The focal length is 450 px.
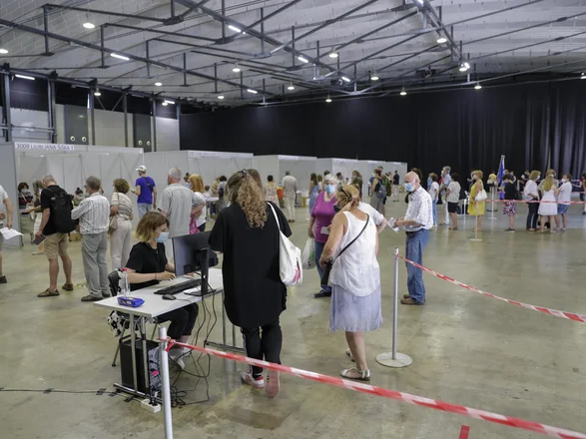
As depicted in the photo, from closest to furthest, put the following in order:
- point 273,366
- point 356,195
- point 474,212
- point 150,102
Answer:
point 273,366 → point 356,195 → point 474,212 → point 150,102

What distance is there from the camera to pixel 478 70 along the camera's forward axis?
1958 centimetres

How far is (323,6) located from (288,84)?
10.0m

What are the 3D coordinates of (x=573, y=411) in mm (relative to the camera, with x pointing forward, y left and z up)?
(2614, -1643, -1125)

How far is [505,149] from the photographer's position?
67.2 ft

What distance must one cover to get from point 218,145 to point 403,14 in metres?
16.1

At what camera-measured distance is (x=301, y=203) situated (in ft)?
56.3

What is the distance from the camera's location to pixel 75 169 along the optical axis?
1152 centimetres

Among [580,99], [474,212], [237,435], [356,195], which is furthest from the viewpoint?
[580,99]

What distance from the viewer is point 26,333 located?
400 cm

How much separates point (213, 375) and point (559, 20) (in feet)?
41.9

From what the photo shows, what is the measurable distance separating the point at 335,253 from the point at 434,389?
3.61 ft

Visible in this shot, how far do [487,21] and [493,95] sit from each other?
8.34 metres

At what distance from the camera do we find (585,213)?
13.3 m

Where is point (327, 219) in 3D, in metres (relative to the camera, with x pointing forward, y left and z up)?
(4.47, -0.35, 0.00)

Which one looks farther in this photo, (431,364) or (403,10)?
(403,10)

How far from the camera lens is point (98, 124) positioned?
19313mm

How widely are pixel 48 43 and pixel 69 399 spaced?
41.3 feet

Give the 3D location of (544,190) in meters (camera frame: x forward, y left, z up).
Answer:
(9.42, -5.31, 0.62)

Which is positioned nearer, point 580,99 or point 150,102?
point 580,99

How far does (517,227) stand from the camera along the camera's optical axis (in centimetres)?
1065

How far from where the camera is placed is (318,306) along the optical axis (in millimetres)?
4709

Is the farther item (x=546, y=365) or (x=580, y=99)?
(x=580, y=99)
